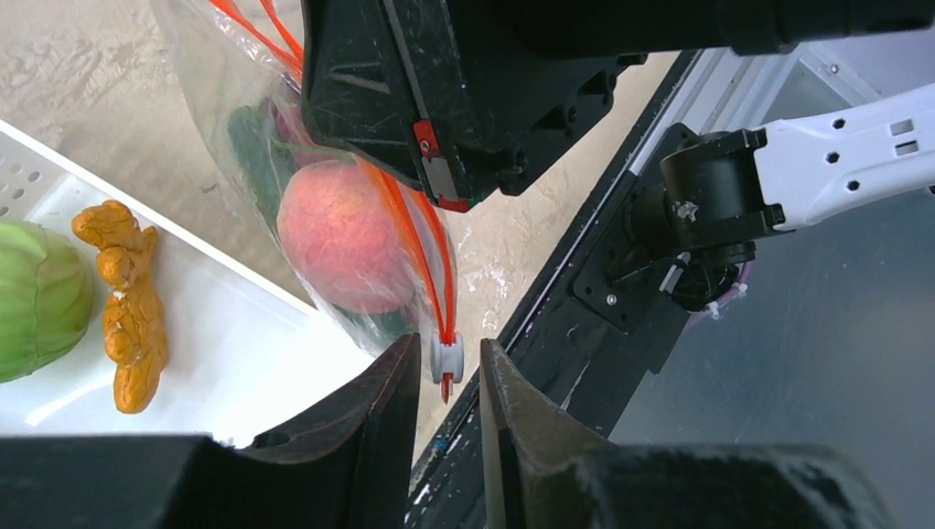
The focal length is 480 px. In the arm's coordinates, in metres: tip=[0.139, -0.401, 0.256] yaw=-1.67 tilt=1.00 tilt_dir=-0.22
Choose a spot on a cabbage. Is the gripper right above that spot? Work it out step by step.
Cabbage: pixel (46, 280)
Going straight down, the gripper lands at: (403, 340)
Gap right in the picture ≈ -0.212 m
Gap up in the picture ≈ 0.032 m
Picture right, in the arm's axes = (cos(yaw), sin(yaw)) = (cos(-1.67), sin(-1.67)) = (-0.099, -0.995)
Picture up, in the arm's axes = (-sin(yaw), cos(yaw)) = (0.995, -0.099)
Move = gap right × picture right + gap up × picture up = -0.212 × (-0.099, -0.995) + 0.032 × (0.995, -0.099) = (0.053, 0.208) m
New position = tip + move = (0.139, -0.401) + (0.053, 0.208) = (0.192, -0.193) m
Length of the move = √(0.053² + 0.208²) = 0.215 m
Lined up (within 0.02 m)? 0.215 ≥ 0.02, so no
